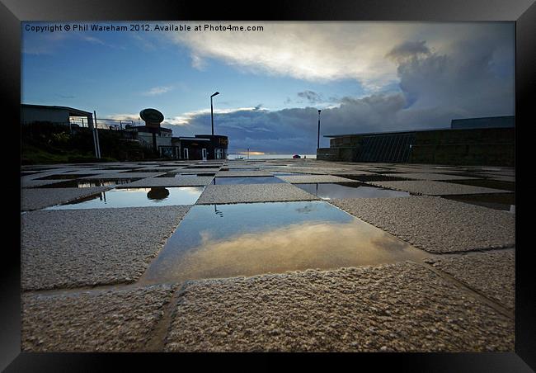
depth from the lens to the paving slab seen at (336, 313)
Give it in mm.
about 375 mm
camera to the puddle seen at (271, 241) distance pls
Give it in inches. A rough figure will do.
about 25 in
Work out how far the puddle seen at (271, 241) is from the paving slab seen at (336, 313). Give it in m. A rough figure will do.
about 0.27 m
